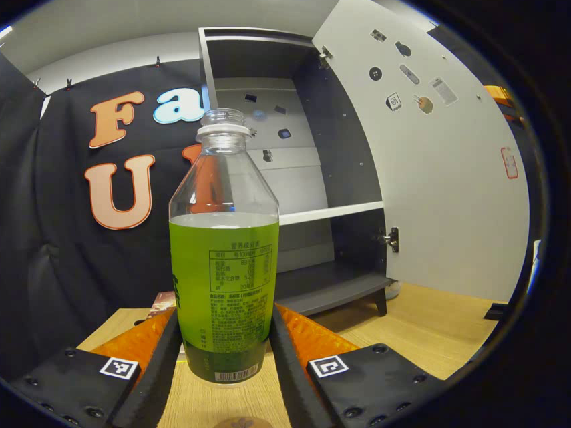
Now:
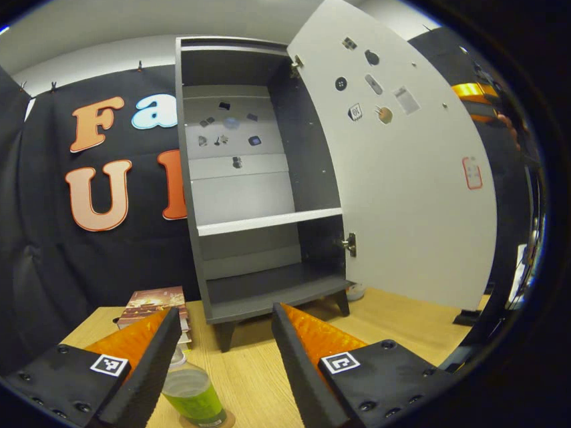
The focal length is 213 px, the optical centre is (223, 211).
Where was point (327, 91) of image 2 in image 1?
[361, 81]
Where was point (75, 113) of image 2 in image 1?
[94, 109]
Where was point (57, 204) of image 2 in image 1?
[76, 201]
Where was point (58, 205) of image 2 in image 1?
[77, 203]
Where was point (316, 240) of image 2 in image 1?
[350, 236]
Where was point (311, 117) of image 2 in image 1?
[344, 108]
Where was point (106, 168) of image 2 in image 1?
[128, 164]
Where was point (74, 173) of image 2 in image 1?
[94, 170]
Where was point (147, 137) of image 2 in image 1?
[170, 132]
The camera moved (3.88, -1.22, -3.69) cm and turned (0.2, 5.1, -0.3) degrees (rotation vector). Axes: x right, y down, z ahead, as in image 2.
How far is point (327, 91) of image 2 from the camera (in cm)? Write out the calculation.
In image 1: (361, 81)
Lens distortion: too large to triangulate
Depth ≈ 39.4 cm
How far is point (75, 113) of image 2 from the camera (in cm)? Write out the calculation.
In image 1: (94, 109)
Lens distortion: too large to triangulate
Depth ≈ 76.2 cm
